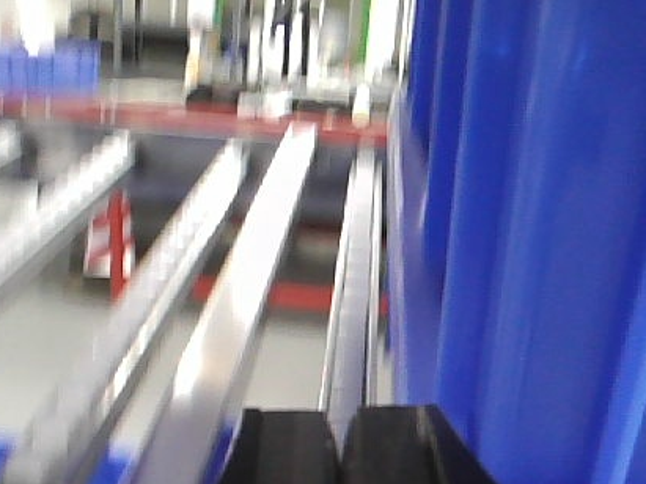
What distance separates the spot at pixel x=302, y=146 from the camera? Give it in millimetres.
The camera is 929 mm from the spot at pixel x=302, y=146.

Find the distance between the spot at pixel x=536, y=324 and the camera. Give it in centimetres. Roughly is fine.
Looks like 18 cm.

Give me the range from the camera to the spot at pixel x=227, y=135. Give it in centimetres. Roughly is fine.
About 96 cm.

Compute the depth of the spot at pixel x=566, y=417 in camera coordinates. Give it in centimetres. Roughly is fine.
Somewhere near 19 cm.

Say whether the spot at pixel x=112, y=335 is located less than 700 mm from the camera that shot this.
Yes.

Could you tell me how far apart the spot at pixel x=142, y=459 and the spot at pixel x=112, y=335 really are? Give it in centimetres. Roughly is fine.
I'd say 18 cm.

